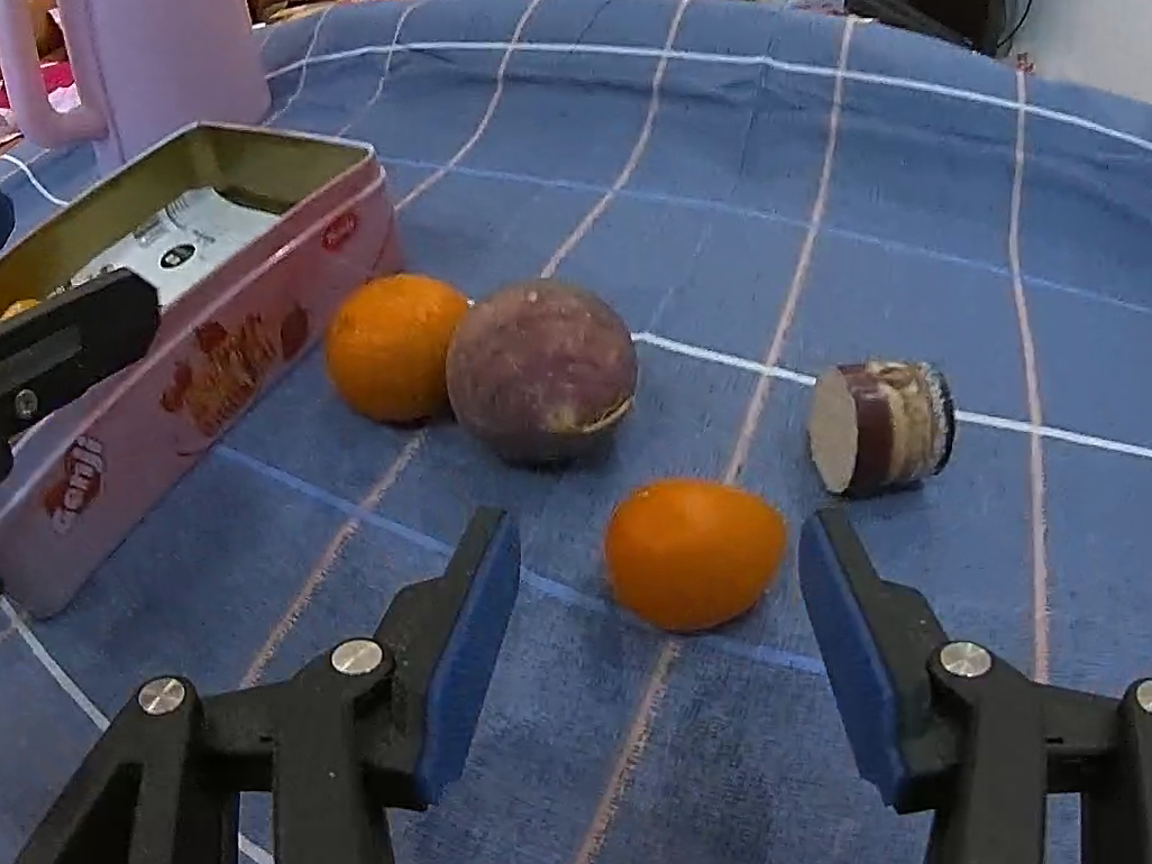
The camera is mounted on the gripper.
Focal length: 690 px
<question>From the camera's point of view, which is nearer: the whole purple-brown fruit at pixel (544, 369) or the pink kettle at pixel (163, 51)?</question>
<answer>The whole purple-brown fruit is closer to the camera.</answer>
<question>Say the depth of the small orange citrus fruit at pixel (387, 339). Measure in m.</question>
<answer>Roughly 0.179 metres.</answer>
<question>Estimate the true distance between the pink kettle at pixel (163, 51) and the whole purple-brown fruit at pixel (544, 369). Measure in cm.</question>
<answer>Around 35.9 centimetres, point to point.</answer>
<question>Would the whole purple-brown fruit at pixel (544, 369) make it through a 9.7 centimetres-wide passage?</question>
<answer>Yes.</answer>
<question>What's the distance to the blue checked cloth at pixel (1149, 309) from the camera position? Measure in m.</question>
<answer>Around 0.241 metres.</answer>
